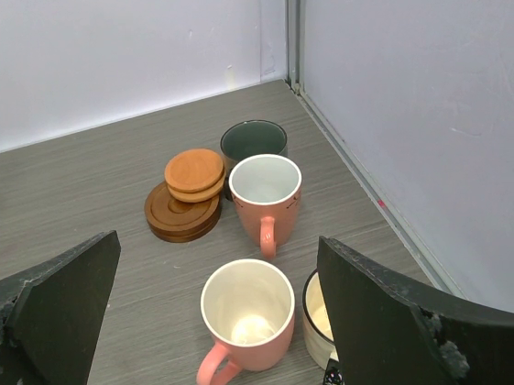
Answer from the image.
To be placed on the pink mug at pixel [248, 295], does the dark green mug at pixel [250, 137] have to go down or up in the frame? Down
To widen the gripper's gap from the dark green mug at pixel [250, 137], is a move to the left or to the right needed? Left
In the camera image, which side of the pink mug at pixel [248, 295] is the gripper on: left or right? Left
